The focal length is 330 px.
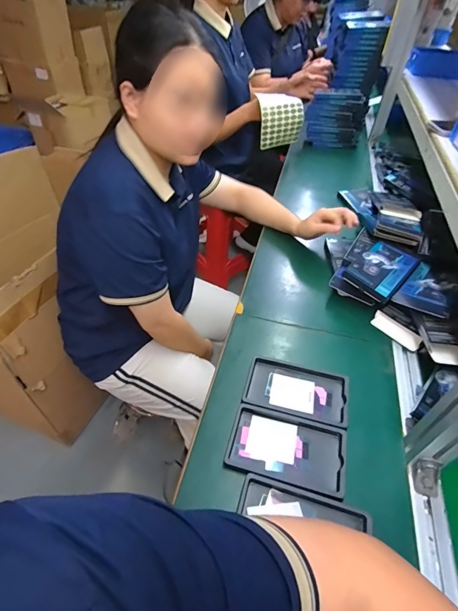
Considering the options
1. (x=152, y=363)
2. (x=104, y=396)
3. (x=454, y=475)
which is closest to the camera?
(x=454, y=475)

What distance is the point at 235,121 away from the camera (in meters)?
1.082

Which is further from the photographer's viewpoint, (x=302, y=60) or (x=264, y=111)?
(x=302, y=60)

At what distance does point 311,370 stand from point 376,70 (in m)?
1.151

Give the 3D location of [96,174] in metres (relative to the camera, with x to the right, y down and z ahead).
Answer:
(-0.238, -0.235, 0.597)

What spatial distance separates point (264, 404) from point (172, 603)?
36.2 cm

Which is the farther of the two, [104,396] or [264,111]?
[104,396]

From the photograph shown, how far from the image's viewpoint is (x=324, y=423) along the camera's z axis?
493mm

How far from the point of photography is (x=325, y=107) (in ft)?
3.804

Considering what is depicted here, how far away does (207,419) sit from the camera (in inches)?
19.69

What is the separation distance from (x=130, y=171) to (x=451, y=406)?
23.52 inches

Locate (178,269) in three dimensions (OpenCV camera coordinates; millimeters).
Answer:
(-116, -82, 763)

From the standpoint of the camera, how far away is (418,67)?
109.5cm

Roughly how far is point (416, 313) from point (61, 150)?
1.336m

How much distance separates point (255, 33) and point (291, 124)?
2.365 ft

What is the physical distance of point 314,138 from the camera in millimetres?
1225

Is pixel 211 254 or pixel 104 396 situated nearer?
pixel 104 396

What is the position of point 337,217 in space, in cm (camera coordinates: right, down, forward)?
(23.3, -18.8, 71.0)

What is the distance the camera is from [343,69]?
124.0 centimetres

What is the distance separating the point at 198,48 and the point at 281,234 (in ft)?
1.453

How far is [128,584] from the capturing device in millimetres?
154

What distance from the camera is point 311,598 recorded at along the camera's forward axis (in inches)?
8.53

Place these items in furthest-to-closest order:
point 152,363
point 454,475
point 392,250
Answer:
point 152,363, point 392,250, point 454,475
